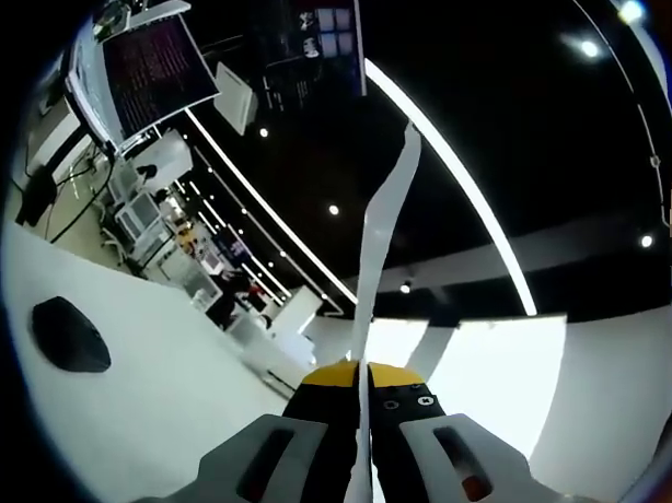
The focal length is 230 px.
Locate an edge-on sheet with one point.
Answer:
[383, 226]

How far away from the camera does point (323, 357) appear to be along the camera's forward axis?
5.453 meters

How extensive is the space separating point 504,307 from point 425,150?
242.1 centimetres

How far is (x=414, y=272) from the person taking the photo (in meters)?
3.235

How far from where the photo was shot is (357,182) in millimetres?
2868

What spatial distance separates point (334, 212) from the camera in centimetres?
350.6

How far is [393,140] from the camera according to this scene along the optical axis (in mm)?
2151

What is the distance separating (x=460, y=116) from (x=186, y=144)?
6756 mm

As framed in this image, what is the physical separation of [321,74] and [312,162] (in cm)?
270.4

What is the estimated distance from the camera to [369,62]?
130.2 cm

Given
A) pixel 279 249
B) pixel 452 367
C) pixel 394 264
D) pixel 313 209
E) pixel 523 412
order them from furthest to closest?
1. pixel 279 249
2. pixel 313 209
3. pixel 394 264
4. pixel 452 367
5. pixel 523 412

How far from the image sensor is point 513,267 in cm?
169.6

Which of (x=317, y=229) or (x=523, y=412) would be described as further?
(x=317, y=229)

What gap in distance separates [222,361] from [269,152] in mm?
3575

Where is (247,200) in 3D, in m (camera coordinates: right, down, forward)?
(-2.210, -1.256, 5.356)

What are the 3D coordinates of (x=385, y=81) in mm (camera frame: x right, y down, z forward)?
(337, -1281, 1355)

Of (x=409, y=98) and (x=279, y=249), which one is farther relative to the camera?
(x=279, y=249)

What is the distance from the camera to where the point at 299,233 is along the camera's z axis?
475.7 cm
